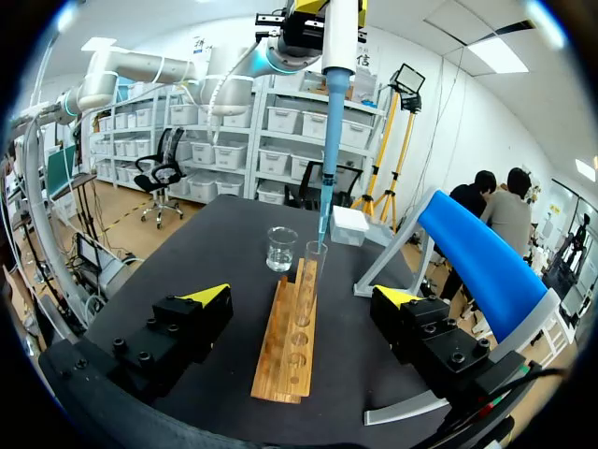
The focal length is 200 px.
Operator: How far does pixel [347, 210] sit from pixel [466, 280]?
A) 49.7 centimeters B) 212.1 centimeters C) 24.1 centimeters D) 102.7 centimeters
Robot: A)
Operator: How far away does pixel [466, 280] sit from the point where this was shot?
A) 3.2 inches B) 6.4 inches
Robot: B)
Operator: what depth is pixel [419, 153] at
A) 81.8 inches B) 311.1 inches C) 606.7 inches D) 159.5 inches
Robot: A)
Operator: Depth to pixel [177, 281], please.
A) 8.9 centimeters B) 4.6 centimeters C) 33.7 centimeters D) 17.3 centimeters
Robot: C)
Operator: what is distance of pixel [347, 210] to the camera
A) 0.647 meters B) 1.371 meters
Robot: A)
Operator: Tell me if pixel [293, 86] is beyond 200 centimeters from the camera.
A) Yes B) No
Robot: B)
